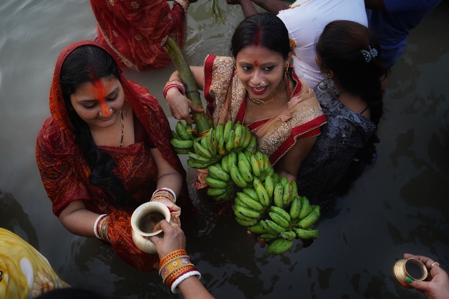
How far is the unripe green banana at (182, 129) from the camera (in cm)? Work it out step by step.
Edges: (177, 121), (189, 139)
Real size ≈ 17.4 cm
Apparent size = √((189 − 177)² + (139 − 121)²) = 22 px
Focal length ≈ 330 px
Distance from the camera = focal length × real size ÷ apparent size = 330 × 17.4 ÷ 22 = 261.0 cm
